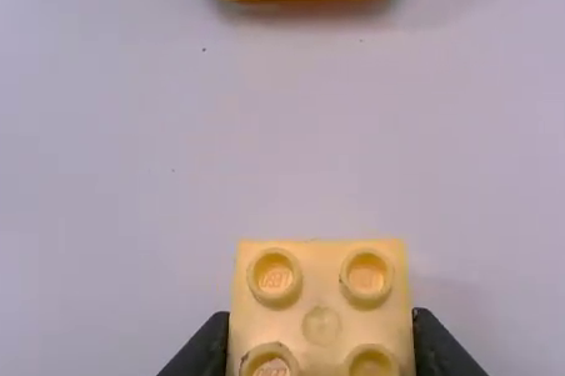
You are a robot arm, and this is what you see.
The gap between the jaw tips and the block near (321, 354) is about 0.5 inches.
